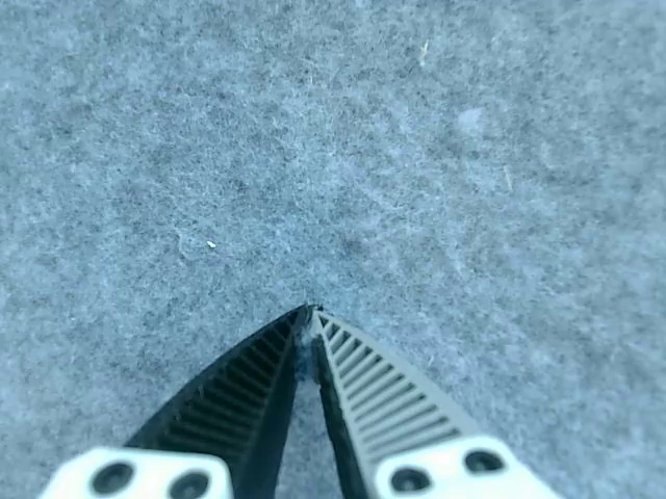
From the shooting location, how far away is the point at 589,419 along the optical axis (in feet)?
0.394

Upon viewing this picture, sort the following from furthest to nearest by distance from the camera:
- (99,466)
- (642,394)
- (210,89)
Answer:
(210,89) → (642,394) → (99,466)

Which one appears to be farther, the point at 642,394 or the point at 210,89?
the point at 210,89

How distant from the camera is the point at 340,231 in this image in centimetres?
13.1

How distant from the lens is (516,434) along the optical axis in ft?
0.402

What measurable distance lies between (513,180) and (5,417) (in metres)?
0.165

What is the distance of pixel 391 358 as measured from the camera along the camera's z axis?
10.3cm

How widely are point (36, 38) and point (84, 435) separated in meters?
0.124

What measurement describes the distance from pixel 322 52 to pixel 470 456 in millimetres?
110

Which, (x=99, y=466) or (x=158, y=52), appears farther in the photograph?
(x=158, y=52)

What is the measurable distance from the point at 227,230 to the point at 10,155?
0.248 feet

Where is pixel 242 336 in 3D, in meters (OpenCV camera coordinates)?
(-0.026, 0.025, 0.136)

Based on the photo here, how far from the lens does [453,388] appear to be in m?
0.126

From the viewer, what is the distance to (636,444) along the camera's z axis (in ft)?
0.386

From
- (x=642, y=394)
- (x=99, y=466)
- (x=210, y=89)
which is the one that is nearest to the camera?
(x=99, y=466)

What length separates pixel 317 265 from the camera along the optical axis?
0.431 feet

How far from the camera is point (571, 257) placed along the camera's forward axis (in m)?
0.123

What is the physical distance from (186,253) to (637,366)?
125 mm

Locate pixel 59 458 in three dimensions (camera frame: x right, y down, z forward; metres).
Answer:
(-0.081, 0.062, 0.140)

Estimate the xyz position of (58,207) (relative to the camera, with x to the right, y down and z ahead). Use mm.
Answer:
(-84, -13, 146)

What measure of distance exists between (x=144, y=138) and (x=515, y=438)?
0.135 metres

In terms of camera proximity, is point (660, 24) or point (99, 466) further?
point (660, 24)

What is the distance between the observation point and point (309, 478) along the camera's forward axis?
12.9cm
